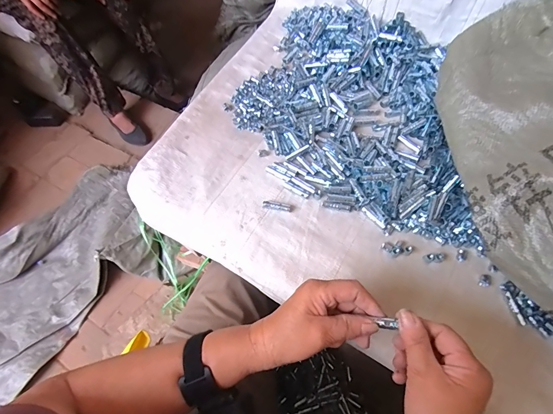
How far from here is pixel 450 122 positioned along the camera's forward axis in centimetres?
47.3

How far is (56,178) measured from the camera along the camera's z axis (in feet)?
3.808

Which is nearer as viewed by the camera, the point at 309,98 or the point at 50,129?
the point at 309,98

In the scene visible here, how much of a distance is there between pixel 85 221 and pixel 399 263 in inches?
36.91

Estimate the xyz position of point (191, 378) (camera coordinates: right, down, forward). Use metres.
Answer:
(-0.085, 0.172, 0.334)

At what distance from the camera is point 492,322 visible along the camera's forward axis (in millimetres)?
405

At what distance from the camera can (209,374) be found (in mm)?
337

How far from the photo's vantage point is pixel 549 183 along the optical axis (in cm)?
36.2

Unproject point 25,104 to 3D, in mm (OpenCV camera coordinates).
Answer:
(-923, -377, 1228)

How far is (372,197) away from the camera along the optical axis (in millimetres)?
488

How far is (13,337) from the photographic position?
0.843m

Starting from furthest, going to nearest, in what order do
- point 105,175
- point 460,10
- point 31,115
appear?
1. point 31,115
2. point 105,175
3. point 460,10

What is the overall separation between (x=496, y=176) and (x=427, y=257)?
0.130 m

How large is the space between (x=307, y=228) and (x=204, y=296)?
22.2cm

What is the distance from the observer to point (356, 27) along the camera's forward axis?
59.7 cm

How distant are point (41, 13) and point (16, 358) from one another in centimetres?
90.1

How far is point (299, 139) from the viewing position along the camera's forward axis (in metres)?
0.541

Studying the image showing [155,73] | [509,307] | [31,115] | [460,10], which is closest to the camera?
[509,307]

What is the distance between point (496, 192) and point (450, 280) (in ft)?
0.414

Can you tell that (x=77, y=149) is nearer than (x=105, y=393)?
No

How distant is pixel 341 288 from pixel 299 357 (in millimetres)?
78

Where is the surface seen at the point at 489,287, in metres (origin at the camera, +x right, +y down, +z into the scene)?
(0.274, 0.104, 0.430)
